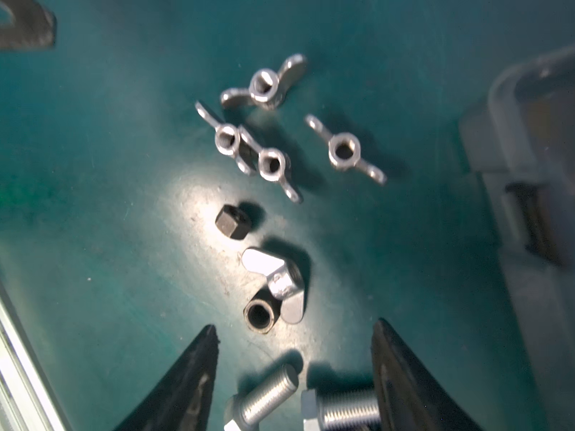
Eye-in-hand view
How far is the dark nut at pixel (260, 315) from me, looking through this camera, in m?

0.161 metres

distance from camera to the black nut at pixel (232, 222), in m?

0.145 metres

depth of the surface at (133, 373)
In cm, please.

19.4 centimetres

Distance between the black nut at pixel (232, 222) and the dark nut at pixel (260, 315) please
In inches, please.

2.4 inches

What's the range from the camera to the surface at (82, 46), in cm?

18.6 centimetres

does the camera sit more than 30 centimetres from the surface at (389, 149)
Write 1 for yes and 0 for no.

0

